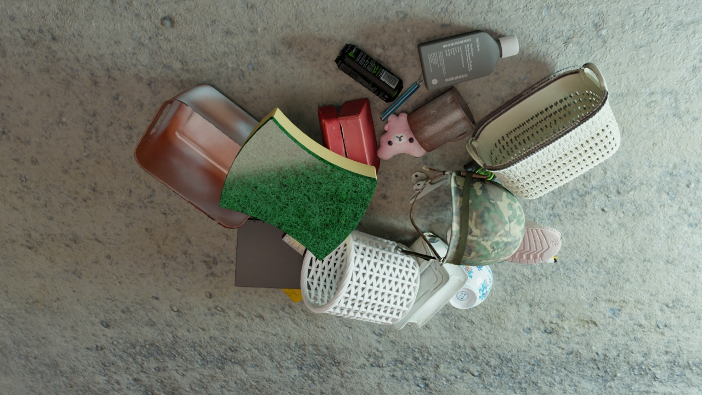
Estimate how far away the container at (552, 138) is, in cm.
92.0
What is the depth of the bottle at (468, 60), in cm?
92.5
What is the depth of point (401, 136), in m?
0.998
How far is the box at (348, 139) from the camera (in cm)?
100.6
